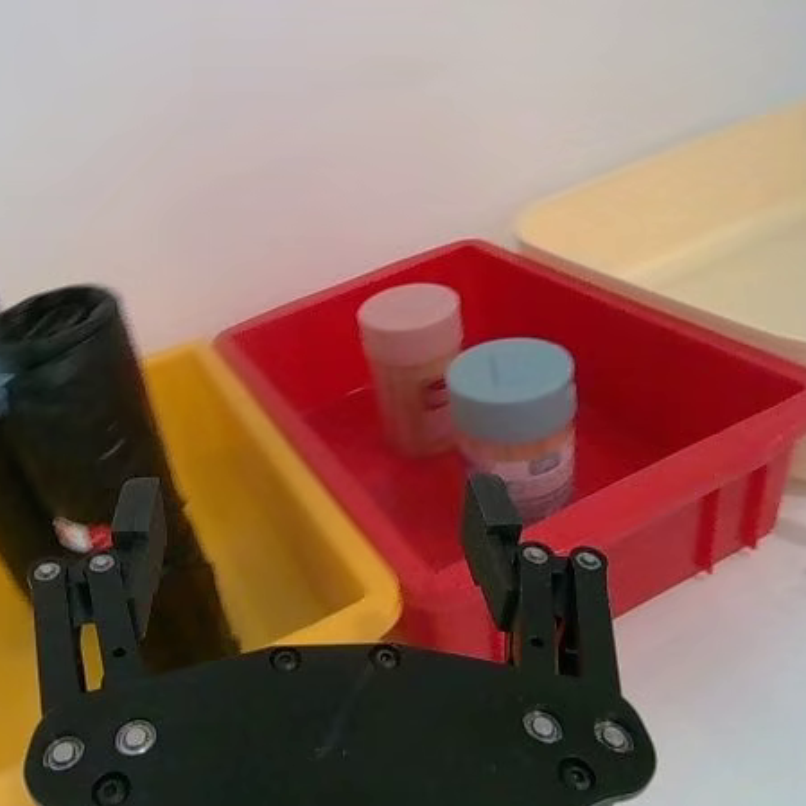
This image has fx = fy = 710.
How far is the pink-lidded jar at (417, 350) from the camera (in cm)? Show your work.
Real span ≈ 9.7 cm
Endpoints: (403, 287), (439, 451)
Span in the image = √((439 − 403)² + (451 − 287)²) = 168 px
Depth = focal length × real span ÷ span in the image = 710 × 9.7 ÷ 168 = 41.0 cm
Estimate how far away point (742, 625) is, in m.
0.291
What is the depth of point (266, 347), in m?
0.452
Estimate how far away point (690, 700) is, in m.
0.265
